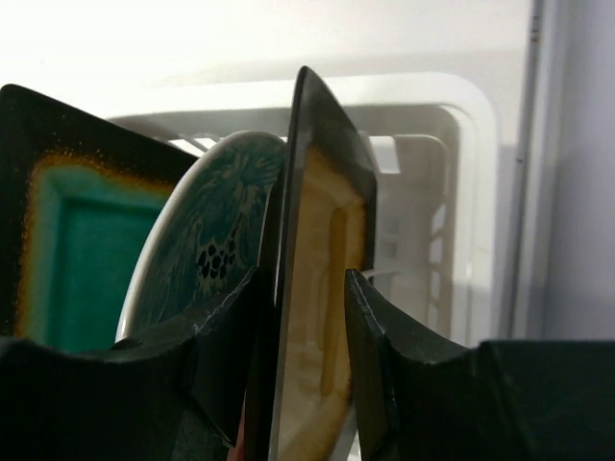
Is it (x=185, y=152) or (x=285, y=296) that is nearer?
(x=285, y=296)

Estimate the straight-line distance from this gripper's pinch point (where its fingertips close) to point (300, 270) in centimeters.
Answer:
1.3

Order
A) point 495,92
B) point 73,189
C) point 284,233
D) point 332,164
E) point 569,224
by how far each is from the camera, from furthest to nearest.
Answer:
point 495,92
point 569,224
point 73,189
point 332,164
point 284,233

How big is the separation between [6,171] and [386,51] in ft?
0.951

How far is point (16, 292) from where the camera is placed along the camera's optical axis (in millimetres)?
167

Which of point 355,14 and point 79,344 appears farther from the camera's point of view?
point 355,14

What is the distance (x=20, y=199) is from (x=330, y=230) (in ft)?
0.448

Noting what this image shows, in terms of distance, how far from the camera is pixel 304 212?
135 millimetres

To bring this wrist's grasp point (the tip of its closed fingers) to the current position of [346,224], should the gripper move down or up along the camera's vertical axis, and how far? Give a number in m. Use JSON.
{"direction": "up", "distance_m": 0.021}

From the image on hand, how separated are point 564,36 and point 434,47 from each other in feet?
0.328

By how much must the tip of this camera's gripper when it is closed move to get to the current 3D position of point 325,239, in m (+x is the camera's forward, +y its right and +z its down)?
(0.013, 0.010, -0.014)

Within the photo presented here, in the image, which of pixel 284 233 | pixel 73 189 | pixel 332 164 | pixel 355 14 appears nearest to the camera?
pixel 284 233

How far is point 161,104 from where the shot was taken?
21.4cm

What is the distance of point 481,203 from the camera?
0.164 metres

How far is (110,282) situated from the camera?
0.222 m

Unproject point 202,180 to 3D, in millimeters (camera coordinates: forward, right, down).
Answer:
(151, -46, -19)

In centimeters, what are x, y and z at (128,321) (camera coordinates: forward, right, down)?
(12.0, -6.0, 3.0)

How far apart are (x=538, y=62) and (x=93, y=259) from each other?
0.349 meters

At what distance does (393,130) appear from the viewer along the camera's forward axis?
0.661 ft

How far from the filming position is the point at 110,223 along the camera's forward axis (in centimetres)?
21.9

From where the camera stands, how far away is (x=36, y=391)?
36mm

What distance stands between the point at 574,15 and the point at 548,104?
7.3 centimetres

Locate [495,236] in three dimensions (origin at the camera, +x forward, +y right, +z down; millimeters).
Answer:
(162, 77, 4)

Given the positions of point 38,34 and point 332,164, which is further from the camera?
point 38,34

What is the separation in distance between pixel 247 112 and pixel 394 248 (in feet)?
0.534

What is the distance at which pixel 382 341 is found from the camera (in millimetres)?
77

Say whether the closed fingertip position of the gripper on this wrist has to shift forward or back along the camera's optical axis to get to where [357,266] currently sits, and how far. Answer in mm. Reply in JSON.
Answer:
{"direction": "forward", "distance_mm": 56}
